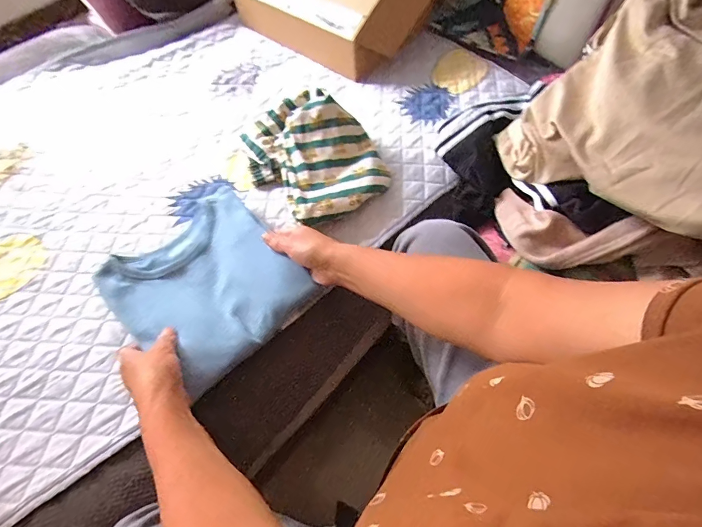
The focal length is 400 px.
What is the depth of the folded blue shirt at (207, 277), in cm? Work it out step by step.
Edges: (134, 340), (264, 223)
Physical size ~ 24.4 cm
Size in the image = sqrt((264 - 134)**2 + (340 - 223)**2) = 175 px
Depth = focal length * physical size / size in the image = 400 * 24.4 / 175 = 55.8 cm
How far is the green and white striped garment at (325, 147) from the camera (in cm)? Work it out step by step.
Edges: (279, 104), (356, 209)
Physical size ~ 21.4 cm
Size in the image = sqrt((356 - 279)**2 + (209 - 104)**2) = 130 px
Depth = focal length * physical size / size in the image = 400 * 21.4 / 130 = 65.8 cm
